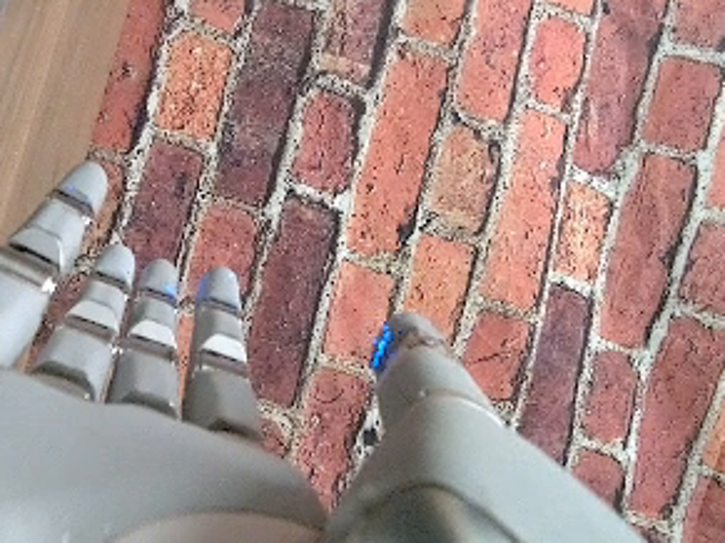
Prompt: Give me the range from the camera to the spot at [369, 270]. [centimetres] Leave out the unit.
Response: 55.7

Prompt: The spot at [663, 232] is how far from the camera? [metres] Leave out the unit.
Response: 0.661

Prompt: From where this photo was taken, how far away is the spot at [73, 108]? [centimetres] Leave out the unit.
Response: 37.1

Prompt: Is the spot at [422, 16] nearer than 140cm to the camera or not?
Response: Yep

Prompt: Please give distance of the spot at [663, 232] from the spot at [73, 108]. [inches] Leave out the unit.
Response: 22.7

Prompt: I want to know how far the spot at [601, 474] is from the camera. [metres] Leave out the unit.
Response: 0.636

